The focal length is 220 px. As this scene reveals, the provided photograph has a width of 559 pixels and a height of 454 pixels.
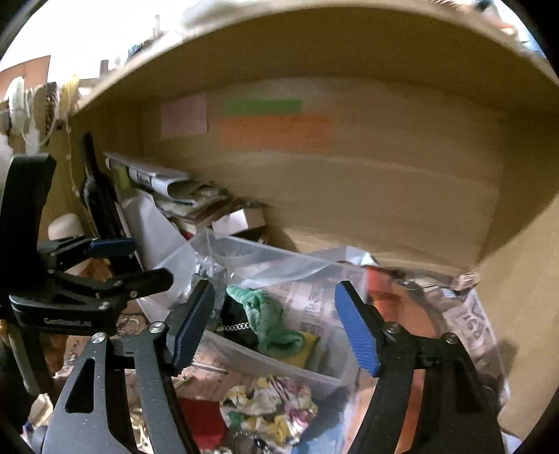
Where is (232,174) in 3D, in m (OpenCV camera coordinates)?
(-0.080, -0.111, 0.405)

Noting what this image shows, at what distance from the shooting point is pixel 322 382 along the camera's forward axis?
0.467 ft

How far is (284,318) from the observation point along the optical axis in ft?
0.93

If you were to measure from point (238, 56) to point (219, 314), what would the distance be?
29.7 centimetres

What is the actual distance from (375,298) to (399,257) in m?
0.09

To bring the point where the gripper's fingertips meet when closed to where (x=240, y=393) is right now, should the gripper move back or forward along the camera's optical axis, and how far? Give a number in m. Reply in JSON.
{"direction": "forward", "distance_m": 0.029}

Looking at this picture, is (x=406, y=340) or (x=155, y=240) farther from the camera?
(x=155, y=240)

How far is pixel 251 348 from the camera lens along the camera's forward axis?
0.22m

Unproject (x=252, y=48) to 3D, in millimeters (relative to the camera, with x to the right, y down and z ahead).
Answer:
(-21, -174, 149)

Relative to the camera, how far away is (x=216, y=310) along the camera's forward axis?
23.9cm

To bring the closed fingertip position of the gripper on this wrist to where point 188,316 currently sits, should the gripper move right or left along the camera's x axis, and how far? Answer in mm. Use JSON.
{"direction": "left", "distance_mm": 38}

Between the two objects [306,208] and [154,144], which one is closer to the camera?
[306,208]

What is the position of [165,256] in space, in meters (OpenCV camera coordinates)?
(-0.192, 0.046, 0.346)

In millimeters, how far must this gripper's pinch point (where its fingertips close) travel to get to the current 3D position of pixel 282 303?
192

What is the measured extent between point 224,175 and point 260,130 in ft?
0.40

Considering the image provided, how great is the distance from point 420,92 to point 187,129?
0.44 meters

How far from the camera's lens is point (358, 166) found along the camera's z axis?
1.004 feet

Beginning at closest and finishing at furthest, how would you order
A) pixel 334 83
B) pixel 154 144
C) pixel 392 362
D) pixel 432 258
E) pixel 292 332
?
1. pixel 392 362
2. pixel 292 332
3. pixel 334 83
4. pixel 432 258
5. pixel 154 144

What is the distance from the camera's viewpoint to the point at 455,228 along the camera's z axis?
0.884ft

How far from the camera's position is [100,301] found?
0.291ft

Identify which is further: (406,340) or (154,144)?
(154,144)

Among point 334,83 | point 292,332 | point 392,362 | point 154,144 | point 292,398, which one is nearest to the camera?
point 392,362

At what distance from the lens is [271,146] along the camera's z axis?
13.74 inches

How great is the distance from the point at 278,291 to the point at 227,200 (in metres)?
0.20

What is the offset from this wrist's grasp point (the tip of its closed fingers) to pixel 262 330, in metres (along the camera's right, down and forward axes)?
(-0.013, 0.064, 0.072)

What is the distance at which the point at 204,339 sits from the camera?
0.19 m

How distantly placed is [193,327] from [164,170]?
349 mm
